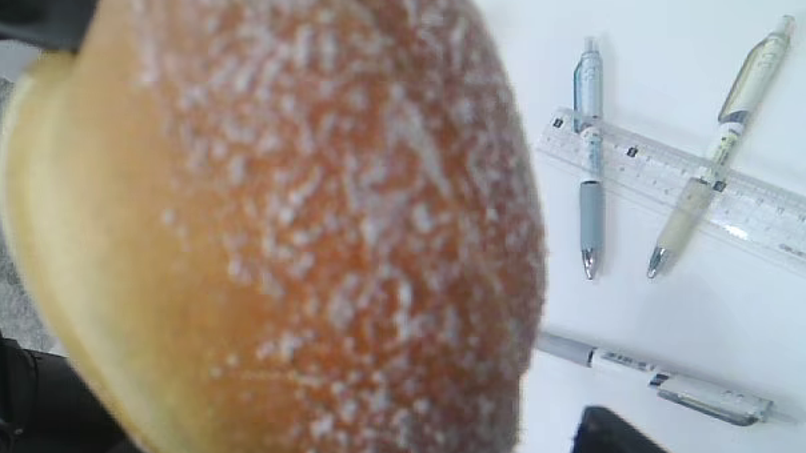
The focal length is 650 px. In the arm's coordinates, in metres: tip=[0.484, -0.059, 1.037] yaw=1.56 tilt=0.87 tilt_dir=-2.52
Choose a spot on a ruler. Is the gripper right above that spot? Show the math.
Ruler: at (754, 215)
Going straight down, the gripper lands at: (661, 437)
Offset right in the picture ≈ 0.054 m
Offset up in the picture ≈ 0.107 m
Picture right, in the arm's axes = (cos(yaw), sin(yaw)) = (cos(1.56), sin(1.56)) = (0.011, 1.000)
Picture up, in the arm's axes = (-sin(yaw), cos(yaw)) = (-1.000, 0.011)
Move = offset right * picture right + offset up * picture up = 0.054 * (0.011, 1.000) + 0.107 * (-1.000, 0.011) = (-0.106, 0.055) m
Goal = tip + move = (0.484, -0.059) + (-0.106, 0.055) = (0.378, -0.004) m
Length of the move = sqrt((-0.106)^2 + 0.055^2) = 0.119 m
Lined up (within 0.02 m)? 0.119 >= 0.02, so no
